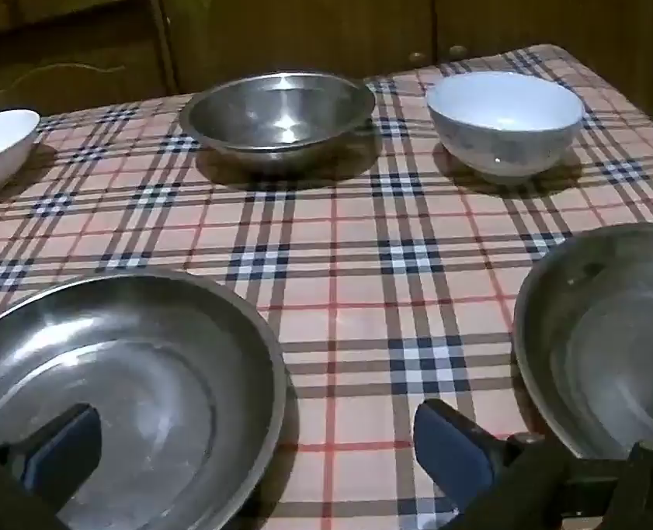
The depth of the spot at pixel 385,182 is 46.4 cm.
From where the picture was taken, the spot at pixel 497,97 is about 47.9 cm away.
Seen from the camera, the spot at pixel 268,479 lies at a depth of 24.8 cm.
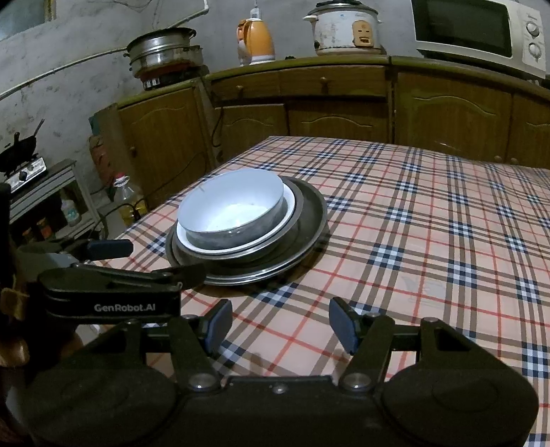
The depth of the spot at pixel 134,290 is 11.7 cm.
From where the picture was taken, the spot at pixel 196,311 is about 26.9 cm away.
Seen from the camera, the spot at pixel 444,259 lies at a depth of 27.5 cm.
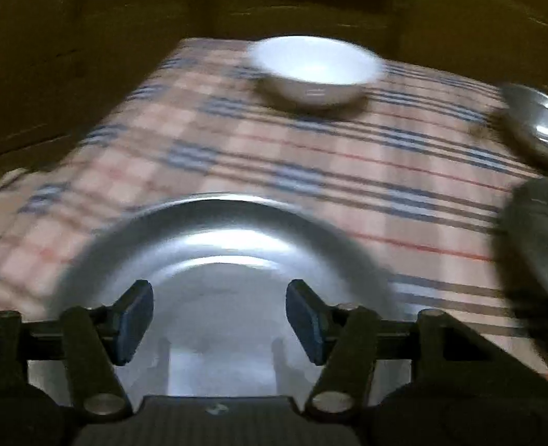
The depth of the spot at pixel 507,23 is 57.4 cm.
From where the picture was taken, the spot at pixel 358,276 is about 24.6 cm away.
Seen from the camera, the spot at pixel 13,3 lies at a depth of 66.0 cm.
